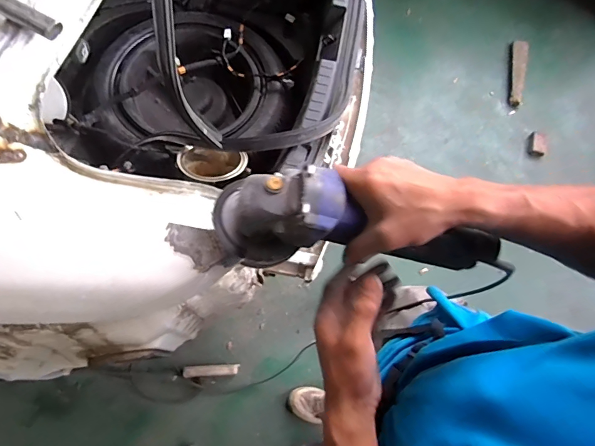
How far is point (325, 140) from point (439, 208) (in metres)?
0.553

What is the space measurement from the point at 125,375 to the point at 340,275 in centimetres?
118.2

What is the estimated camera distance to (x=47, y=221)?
1.363ft

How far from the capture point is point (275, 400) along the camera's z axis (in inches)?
52.68

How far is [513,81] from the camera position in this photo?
1.871 metres

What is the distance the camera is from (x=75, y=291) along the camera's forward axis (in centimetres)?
43.3

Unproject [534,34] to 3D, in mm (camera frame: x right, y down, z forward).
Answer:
(1293, -1027, 2170)

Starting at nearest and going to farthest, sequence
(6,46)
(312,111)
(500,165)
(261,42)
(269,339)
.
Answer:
(6,46) < (312,111) < (261,42) < (269,339) < (500,165)

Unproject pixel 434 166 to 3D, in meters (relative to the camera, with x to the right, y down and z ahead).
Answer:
(0.569, -0.235, 1.636)

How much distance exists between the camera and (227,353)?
136.3 cm

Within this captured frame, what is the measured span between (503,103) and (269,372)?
1.555 meters

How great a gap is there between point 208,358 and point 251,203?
111.6cm

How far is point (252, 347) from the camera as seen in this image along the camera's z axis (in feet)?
4.552

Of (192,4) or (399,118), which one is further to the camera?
(399,118)

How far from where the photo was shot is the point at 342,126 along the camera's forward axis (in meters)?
1.157

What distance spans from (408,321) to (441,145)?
1.153 m

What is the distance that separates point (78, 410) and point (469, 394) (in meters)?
1.376

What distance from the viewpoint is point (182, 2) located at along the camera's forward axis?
49.68 inches

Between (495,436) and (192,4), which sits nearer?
(495,436)

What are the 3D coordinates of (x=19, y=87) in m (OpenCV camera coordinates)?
(-0.311, -0.151, 0.443)

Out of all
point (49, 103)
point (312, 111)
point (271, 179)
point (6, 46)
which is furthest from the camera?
point (49, 103)

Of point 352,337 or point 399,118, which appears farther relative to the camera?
point 399,118

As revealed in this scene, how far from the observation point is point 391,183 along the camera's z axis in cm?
35.2
